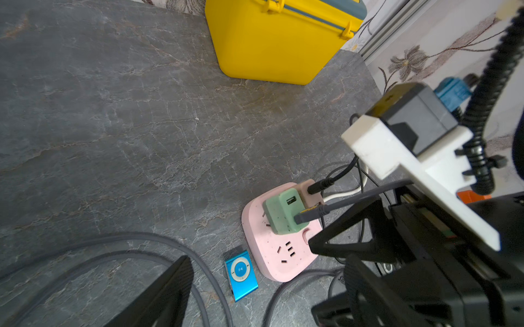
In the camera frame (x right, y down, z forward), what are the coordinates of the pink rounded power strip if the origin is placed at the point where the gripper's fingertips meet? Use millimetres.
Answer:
19, 52, 119
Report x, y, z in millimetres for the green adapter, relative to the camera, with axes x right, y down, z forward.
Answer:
17, 43, 187
